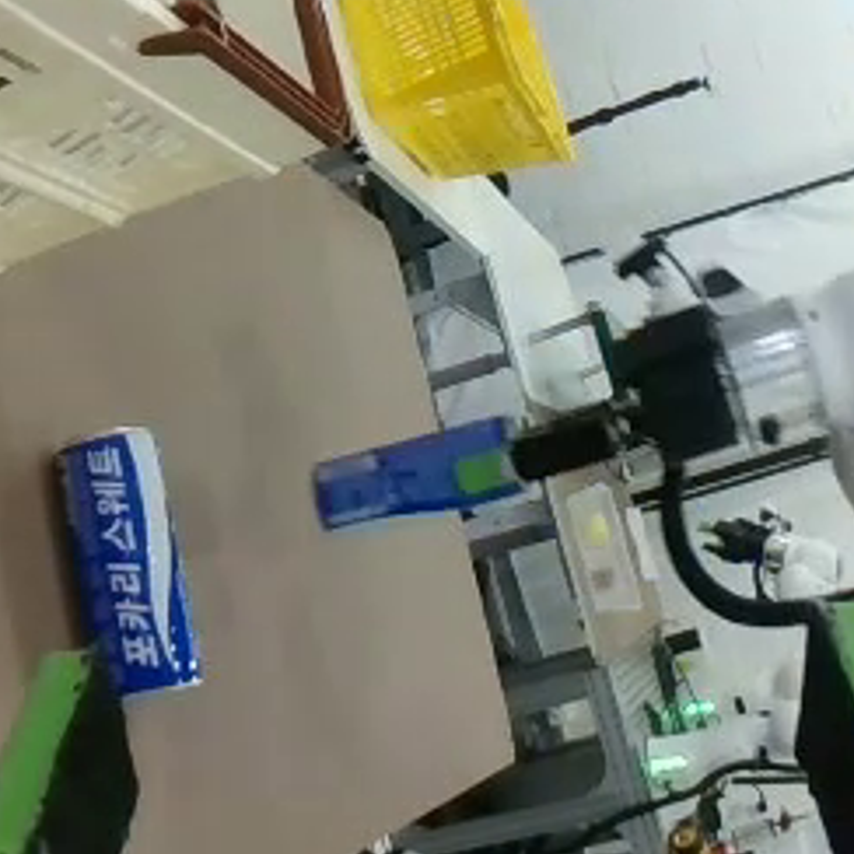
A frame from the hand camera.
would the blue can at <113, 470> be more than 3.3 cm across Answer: yes
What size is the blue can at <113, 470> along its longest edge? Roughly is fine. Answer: 13 cm
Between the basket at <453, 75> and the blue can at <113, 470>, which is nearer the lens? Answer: the blue can
